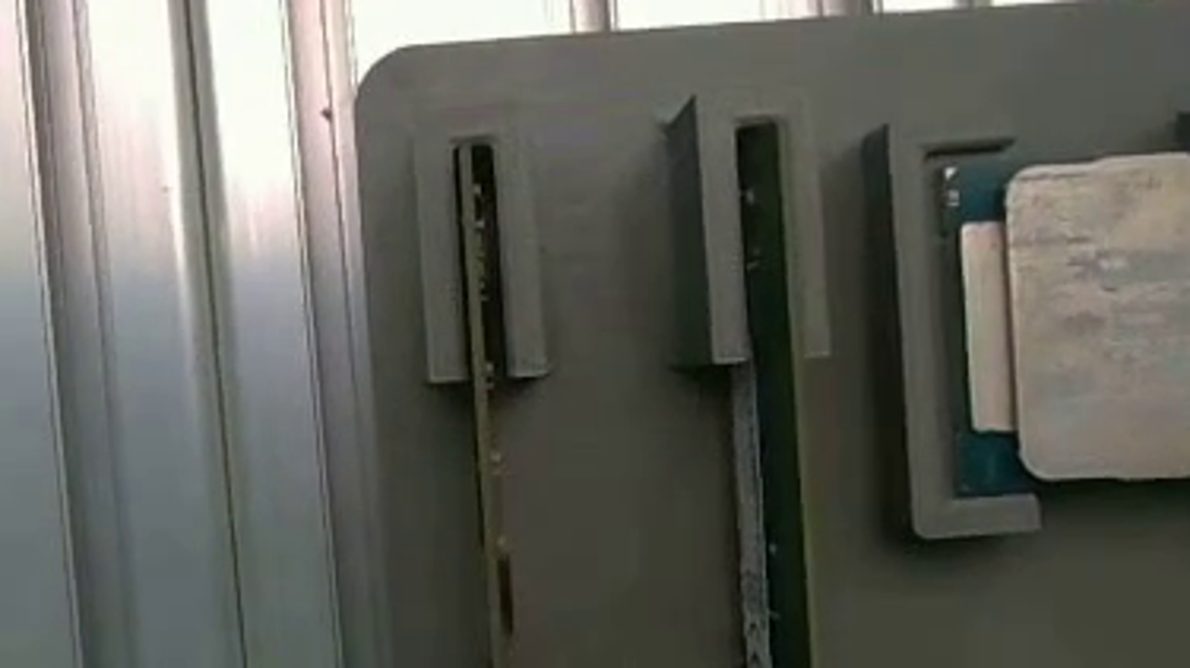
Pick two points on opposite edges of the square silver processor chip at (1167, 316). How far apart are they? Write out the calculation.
Physical size ≈ 4.3 cm
Edge pixels: (1161, 155), (1173, 474)
Size in the image = sqrt((1173 - 1161)^2 + (474 - 155)^2) = 319 px
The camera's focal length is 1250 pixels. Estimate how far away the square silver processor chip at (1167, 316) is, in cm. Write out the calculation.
Depth = focal length * physical size / size in the image = 1250 * 4.3 / 319 = 16.8 cm
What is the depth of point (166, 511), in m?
0.19
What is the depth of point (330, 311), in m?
0.19
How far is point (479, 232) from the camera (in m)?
0.16
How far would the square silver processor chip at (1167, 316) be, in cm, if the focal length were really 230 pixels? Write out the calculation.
Depth = focal length * physical size / size in the image = 230 * 4.3 / 319 = 3.1 cm
